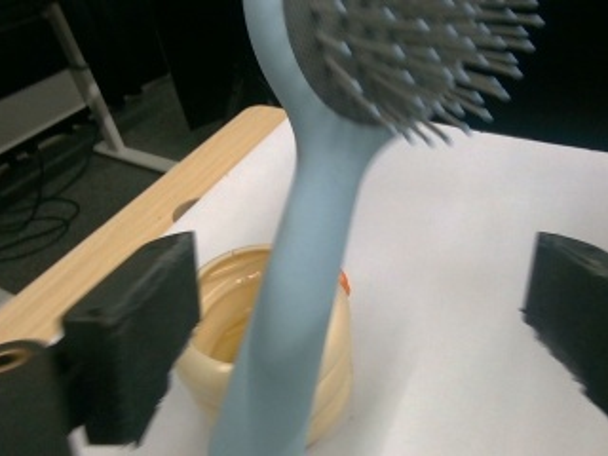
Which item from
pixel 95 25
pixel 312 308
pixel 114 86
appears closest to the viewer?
pixel 312 308

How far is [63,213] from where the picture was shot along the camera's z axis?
63.21 inches

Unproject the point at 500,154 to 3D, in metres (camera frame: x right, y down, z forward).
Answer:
(0.230, -0.086, 0.468)

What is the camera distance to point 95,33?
1.899 meters

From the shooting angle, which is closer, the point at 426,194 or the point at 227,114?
the point at 426,194

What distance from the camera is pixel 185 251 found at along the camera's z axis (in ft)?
0.296

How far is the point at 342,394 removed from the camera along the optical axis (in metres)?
0.262

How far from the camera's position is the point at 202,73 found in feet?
5.209

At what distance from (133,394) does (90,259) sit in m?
0.418

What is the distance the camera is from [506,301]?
0.329 m

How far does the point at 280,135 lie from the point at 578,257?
0.497 metres

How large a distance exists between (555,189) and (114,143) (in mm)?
1812

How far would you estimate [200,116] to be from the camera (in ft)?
5.652

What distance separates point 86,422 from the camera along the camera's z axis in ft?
0.225

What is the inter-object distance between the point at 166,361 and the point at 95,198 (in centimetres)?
176.5

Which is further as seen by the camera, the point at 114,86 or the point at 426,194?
the point at 114,86

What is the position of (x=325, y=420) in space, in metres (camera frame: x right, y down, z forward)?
(0.014, 0.119, 0.253)
